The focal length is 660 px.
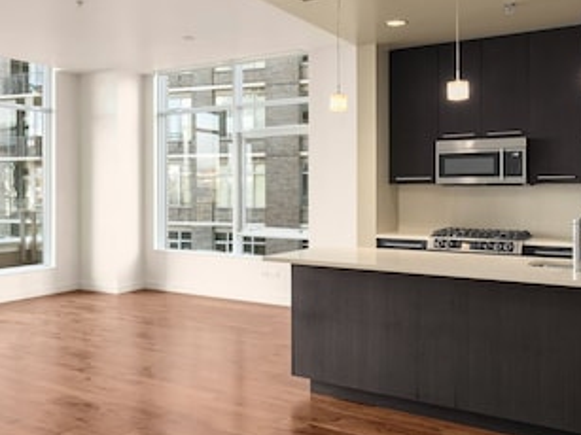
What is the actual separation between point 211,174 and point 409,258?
14.6 ft

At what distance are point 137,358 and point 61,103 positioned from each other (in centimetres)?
438

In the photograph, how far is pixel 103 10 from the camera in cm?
539

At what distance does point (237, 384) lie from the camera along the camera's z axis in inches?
181

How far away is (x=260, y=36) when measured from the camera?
6.49m

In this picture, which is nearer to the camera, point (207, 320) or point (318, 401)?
point (318, 401)

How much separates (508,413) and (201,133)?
219 inches

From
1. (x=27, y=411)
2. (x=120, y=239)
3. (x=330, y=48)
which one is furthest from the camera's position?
(x=120, y=239)

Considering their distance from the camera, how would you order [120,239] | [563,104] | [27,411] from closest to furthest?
1. [27,411]
2. [563,104]
3. [120,239]

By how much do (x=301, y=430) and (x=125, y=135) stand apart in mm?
5529

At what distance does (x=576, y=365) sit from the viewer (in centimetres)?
358

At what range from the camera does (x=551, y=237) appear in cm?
635

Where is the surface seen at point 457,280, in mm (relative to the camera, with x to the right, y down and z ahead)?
(930, 353, 3887)

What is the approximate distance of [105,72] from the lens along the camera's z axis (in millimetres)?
8259

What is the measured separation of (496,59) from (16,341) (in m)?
4.98

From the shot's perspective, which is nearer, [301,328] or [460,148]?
[301,328]

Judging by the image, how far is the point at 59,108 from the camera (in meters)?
8.27

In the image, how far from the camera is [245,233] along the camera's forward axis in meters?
8.09

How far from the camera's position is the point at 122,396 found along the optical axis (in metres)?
4.29

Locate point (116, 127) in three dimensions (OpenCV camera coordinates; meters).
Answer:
(-2.23, -1.15, 8.23)

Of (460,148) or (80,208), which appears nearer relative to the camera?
(460,148)

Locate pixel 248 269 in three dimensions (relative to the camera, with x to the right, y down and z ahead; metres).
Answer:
(-0.51, 0.61, 7.87)

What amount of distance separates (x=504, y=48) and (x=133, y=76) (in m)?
4.63
